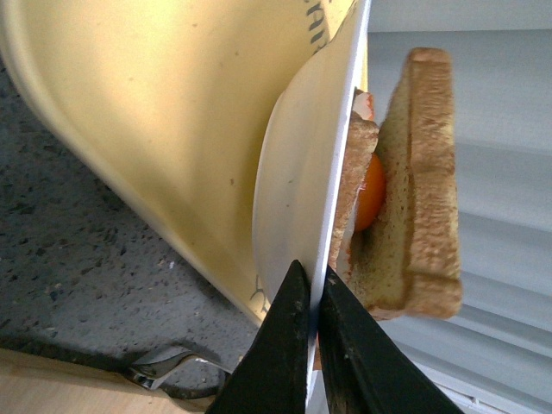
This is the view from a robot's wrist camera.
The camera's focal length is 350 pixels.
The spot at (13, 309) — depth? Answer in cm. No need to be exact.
Approximately 9 cm.

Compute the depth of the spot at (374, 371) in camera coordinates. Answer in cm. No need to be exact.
Estimated at 6 cm.

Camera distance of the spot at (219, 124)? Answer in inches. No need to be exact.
Approximately 5 in.

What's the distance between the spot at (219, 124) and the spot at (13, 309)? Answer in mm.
Estimated: 91 mm.

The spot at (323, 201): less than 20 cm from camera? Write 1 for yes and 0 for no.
1

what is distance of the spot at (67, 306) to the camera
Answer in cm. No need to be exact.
The camera is 11 cm from the spot at (67, 306).

